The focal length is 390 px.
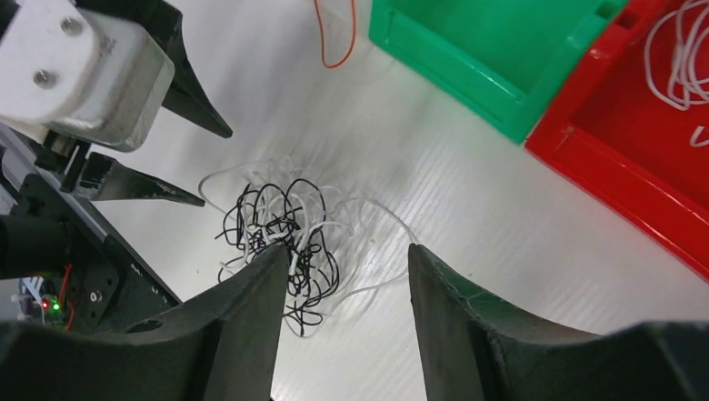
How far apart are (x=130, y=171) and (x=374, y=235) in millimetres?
158

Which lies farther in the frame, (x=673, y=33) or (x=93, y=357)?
(x=673, y=33)

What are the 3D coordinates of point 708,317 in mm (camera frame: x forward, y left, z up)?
(205, -185, -61)

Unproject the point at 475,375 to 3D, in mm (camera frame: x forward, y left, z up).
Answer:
(68, -21, -30)

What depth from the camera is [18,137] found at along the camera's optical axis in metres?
0.464

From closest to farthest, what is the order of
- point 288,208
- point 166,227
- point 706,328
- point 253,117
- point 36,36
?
point 706,328, point 36,36, point 288,208, point 253,117, point 166,227

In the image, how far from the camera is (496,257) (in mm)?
248

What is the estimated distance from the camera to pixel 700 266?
18.3cm

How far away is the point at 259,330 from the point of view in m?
0.101

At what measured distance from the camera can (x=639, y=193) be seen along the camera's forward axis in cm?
18.6

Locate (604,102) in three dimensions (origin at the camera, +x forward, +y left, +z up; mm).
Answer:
(229, -145, 57)

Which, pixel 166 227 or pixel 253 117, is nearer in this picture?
pixel 253 117

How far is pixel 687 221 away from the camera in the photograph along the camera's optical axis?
17.7 centimetres

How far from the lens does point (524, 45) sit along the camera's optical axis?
248 mm

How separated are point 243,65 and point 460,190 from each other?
0.214m

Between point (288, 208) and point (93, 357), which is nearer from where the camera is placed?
point (93, 357)

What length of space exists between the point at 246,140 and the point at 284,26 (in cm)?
9.8

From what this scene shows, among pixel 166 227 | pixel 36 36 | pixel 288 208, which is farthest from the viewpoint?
pixel 166 227

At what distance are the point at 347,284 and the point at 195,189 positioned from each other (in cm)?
16.7

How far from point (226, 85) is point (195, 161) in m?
0.073

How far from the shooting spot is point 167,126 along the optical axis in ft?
1.214

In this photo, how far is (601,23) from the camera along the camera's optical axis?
164 millimetres

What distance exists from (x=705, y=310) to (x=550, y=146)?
0.118 metres
